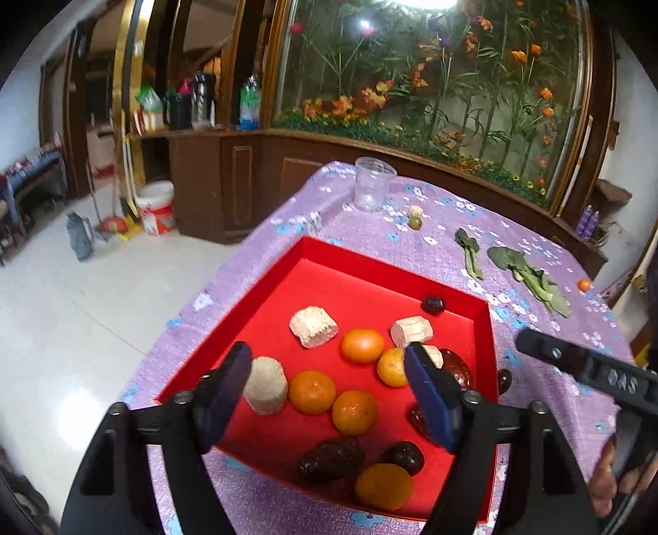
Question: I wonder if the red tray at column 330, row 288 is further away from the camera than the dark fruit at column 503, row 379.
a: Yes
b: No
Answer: a

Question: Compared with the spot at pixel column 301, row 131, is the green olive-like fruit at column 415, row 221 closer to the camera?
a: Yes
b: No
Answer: a

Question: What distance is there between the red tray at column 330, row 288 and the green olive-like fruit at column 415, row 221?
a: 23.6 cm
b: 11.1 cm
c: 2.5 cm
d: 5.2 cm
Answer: a

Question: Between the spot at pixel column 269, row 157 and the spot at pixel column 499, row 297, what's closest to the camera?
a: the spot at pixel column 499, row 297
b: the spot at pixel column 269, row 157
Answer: a

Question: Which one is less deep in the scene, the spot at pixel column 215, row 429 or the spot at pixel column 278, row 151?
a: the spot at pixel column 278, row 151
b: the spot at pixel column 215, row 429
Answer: b

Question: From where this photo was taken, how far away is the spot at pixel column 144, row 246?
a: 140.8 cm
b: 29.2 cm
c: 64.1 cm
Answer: a

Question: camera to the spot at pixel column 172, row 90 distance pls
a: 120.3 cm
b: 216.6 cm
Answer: a

